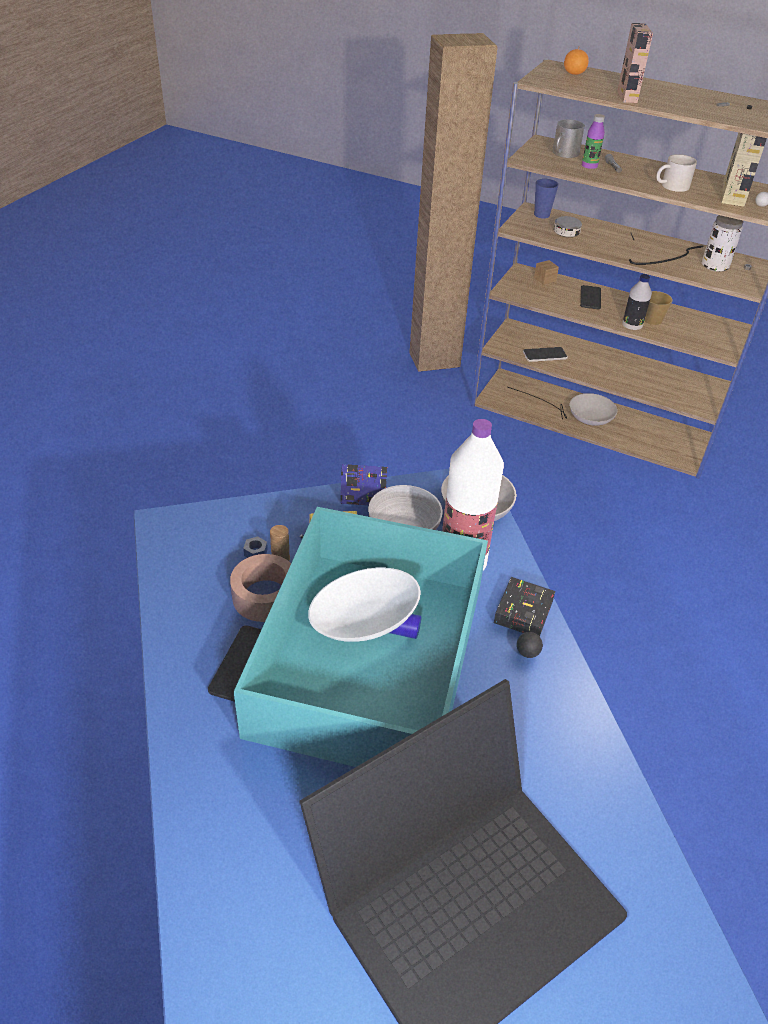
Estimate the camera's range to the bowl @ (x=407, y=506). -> about 1.69 meters
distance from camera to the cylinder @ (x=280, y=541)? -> about 1.55 meters
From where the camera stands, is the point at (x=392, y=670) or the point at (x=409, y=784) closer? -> the point at (x=409, y=784)
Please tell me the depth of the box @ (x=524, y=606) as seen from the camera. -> about 1.51 meters
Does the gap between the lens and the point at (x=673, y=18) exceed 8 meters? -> nope
